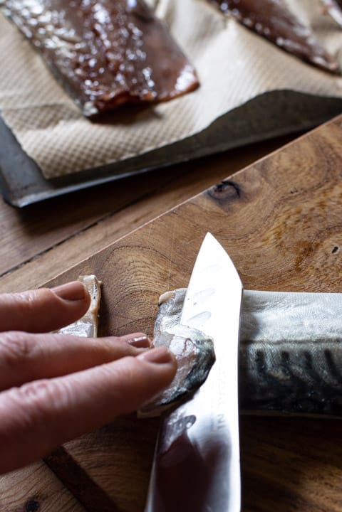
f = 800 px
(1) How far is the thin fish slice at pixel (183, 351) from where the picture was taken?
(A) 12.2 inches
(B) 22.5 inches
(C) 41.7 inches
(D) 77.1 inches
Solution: (A)
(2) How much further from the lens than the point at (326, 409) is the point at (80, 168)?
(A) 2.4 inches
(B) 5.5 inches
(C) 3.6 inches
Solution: (B)
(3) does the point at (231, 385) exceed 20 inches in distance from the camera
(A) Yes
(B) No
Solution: (B)
